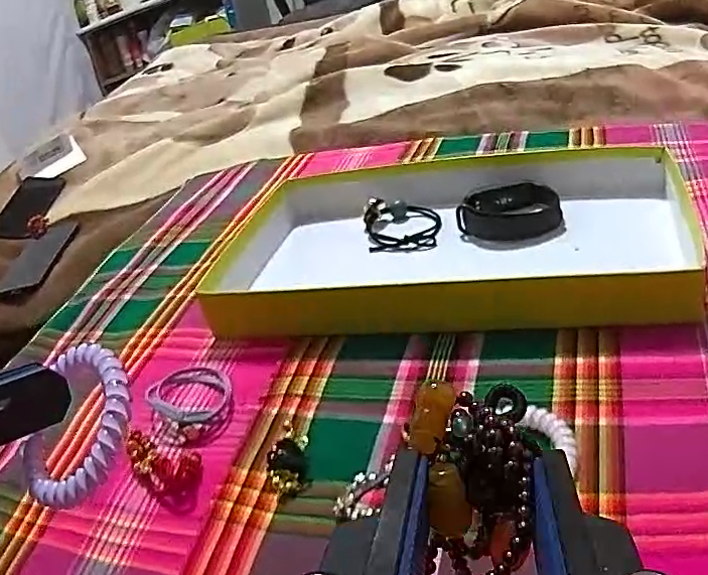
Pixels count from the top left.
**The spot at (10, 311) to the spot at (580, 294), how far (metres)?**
Around 0.652 m

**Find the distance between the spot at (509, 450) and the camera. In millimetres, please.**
Around 110 mm

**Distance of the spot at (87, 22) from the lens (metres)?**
Around 2.348 m

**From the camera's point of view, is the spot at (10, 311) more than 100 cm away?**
No

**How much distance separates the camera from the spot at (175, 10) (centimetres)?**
Around 241.9 cm

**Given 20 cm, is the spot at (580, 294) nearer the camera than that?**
No

